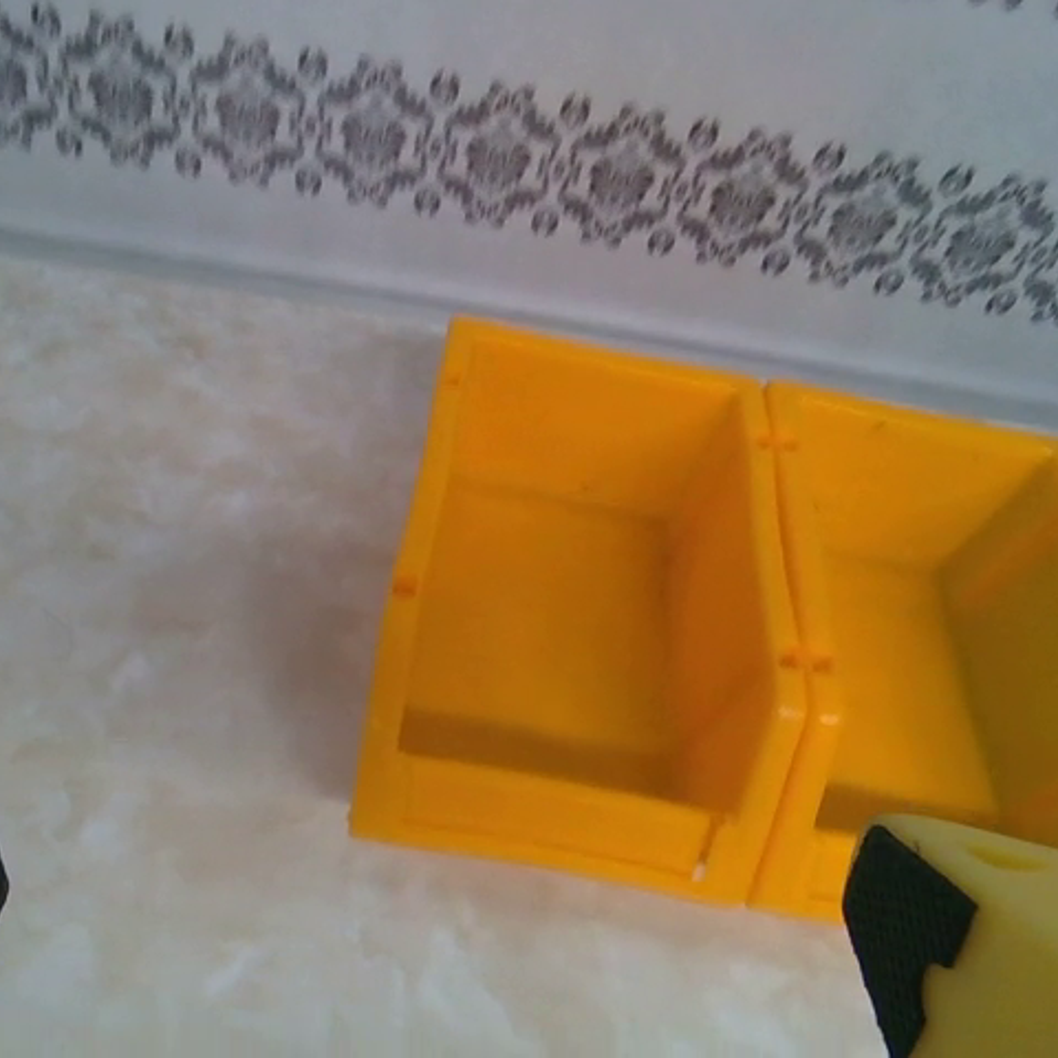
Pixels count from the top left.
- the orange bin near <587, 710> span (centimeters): 18.2
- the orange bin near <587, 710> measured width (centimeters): 11.9
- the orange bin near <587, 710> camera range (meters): 0.320
